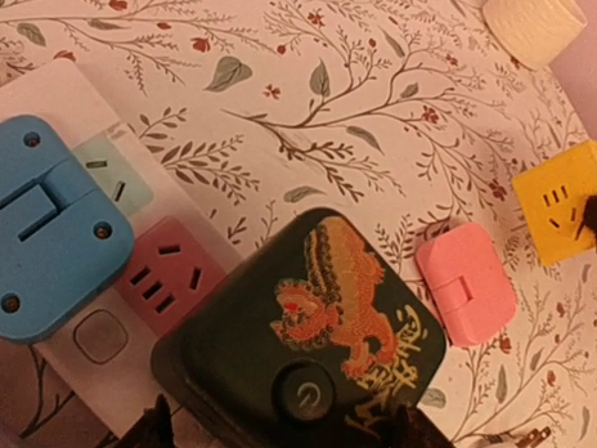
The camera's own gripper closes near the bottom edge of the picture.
> Would the gripper still be short of the yellow cube seen at <552, 191> after advancing 10 inches in the direction it points? (Y/N)
N
> The blue plug seen at <30, 238> - right of the hand or not? (Y/N)
N
> The blue plug seen at <30, 238>: still ahead of the fingertips after they advance 2.7 inches in the direction they face? (Y/N)
N
> Wrist camera view: which way, up or down, to aim the gripper at the blue plug seen at <30, 238>?
up
> Would a move to the left bring the gripper in line with the yellow cube seen at <552, 191>? (Y/N)
N
